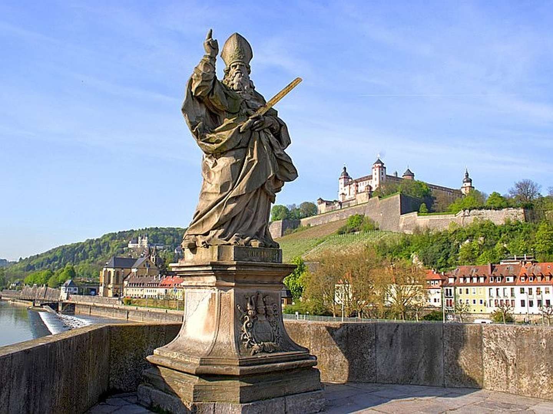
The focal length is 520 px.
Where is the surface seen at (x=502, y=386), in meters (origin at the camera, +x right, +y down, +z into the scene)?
(2.54, 2.02, 5.86)

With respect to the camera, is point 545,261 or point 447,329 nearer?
point 447,329

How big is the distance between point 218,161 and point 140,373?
2.68 m

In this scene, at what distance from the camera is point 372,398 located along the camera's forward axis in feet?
18.0

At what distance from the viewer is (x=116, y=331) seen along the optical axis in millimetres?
5977

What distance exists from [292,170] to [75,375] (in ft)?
9.55

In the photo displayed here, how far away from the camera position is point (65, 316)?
252 ft

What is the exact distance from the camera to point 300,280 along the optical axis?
5753 centimetres

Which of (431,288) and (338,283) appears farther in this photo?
(431,288)

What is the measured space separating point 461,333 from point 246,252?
2.95m

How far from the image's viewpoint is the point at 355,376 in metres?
6.46

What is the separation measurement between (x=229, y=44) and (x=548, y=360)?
15.9 ft

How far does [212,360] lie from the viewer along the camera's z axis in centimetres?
460

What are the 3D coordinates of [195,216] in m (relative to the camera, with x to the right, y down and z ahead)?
(-0.82, 0.10, 5.30)

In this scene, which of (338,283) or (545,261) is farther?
(545,261)

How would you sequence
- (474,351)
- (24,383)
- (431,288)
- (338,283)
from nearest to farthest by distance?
(24,383) < (474,351) < (338,283) < (431,288)

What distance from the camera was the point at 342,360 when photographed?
6.50 m

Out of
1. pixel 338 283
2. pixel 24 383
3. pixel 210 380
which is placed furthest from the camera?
pixel 338 283

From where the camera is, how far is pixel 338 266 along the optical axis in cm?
4772

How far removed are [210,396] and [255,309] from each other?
90 centimetres

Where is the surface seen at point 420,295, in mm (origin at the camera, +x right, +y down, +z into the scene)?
(13159, 8078, 47594)

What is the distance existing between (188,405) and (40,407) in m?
1.23

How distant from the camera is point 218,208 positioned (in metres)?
5.14
